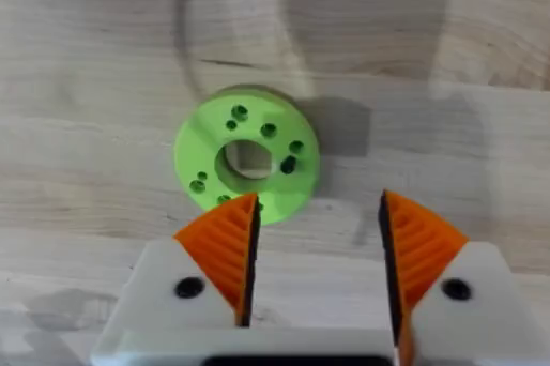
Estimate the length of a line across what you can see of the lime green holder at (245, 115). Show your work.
Actual size ≈ 8.6 cm
Edge pixels: (178, 135), (318, 170)
Size in the image = √((318 - 178)² + (170 - 135)²) = 144 px
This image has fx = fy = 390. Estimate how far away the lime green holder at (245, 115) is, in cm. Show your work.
Depth = focal length · actual size / size in the image = 390 · 8.6 / 144 = 23.3 cm
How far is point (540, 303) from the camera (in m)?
0.313
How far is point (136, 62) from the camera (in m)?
0.230
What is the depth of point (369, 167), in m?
0.259
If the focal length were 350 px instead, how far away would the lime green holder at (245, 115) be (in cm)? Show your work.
Depth = focal length · actual size / size in the image = 350 · 8.6 / 144 = 20.9 cm
